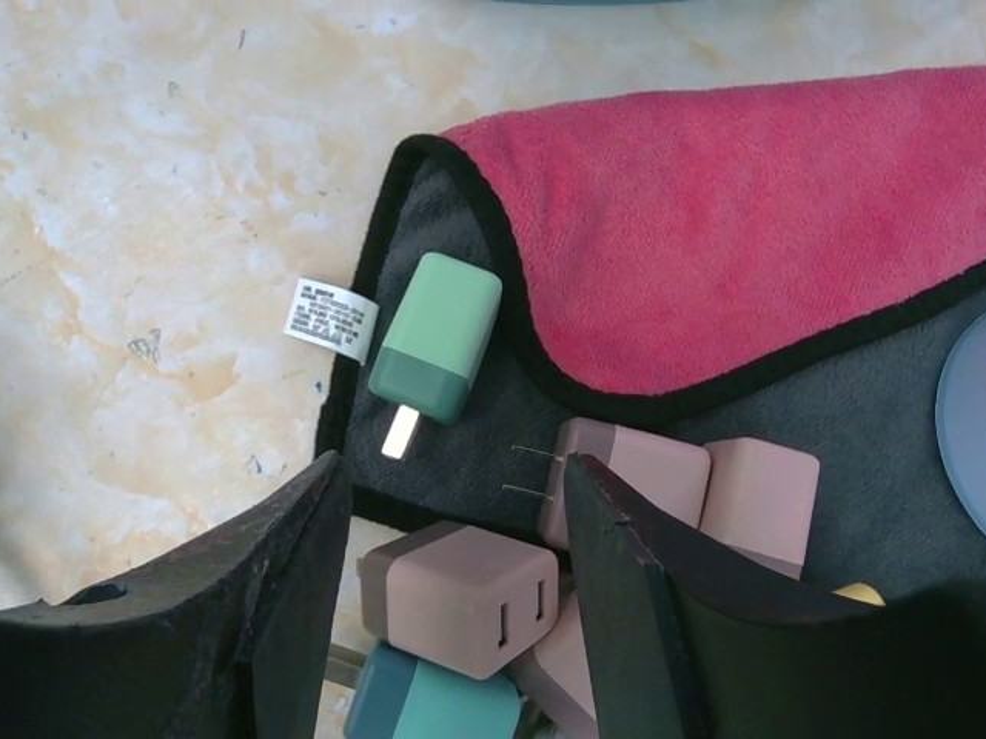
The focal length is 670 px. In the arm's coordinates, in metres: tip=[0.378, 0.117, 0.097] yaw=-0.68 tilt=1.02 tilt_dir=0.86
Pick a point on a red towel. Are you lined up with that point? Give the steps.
Red towel: at (731, 216)
Where the gripper would land if lowered vertically: (453, 468)
Gap right in the image ~ 0.094 m
Gap up in the image ~ 0.085 m
Image right, in the arm's axes = (cos(yaw), sin(yaw)) = (cos(-0.68), sin(-0.68)) = (0.778, -0.629)
Image up, in the arm's axes = (-sin(yaw), cos(yaw)) = (0.629, 0.778)
Move = gap right * image right + gap up * image up = 0.094 * (0.778, -0.629) + 0.085 * (0.629, 0.778) = (0.127, 0.007) m
Goal = tip + move = (0.378, 0.117) + (0.127, 0.007) = (0.505, 0.124) m
Distance to move = sqrt(0.127**2 + 0.007**2) = 0.127 m
Lined up (within 0.02 m)? 0.127 >= 0.02, so no
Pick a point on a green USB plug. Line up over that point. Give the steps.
Green USB plug: at (436, 342)
Where the gripper would land if lowered vertically: (453, 468)
Gap right in the image ~ -0.006 m
Gap up in the image ~ 0.035 m
Image right, in the arm's axes = (cos(yaw), sin(yaw)) = (cos(-0.68), sin(-0.68)) = (0.778, -0.629)
Image up, in the arm's axes = (-sin(yaw), cos(yaw)) = (0.629, 0.778)
Move = gap right * image right + gap up * image up = -0.006 * (0.778, -0.629) + 0.035 * (0.629, 0.778) = (0.017, 0.031) m
Goal = tip + move = (0.378, 0.117) + (0.017, 0.031) = (0.395, 0.148) m
Distance to move = sqrt(0.017**2 + 0.031**2) = 0.035 m
Already lined up (within 0.02 m)? 0.035 >= 0.02, so no
